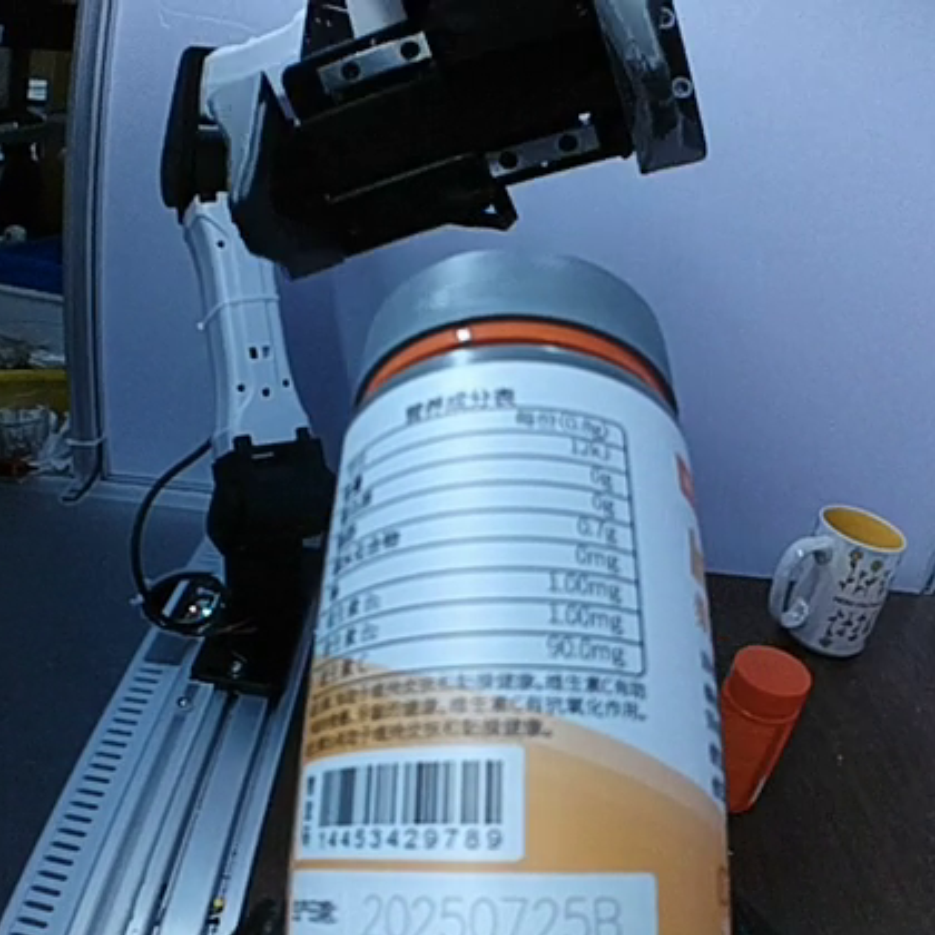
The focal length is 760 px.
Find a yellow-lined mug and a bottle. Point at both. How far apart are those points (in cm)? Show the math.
Yellow-lined mug: at (833, 577), depth ≈ 61.8 cm
Bottle: at (508, 889), depth ≈ 6.1 cm
Gap across the image ≈ 29.9 cm
Depth gap = 61.8 − 6.1 = 55.7 cm
Straight-line distance = √(gap across the image² + depth gap²) = √(29.9² + 55.7²) = 63.2 cm
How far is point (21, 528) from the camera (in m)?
0.637
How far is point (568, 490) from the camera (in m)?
0.081
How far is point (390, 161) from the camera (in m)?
0.216
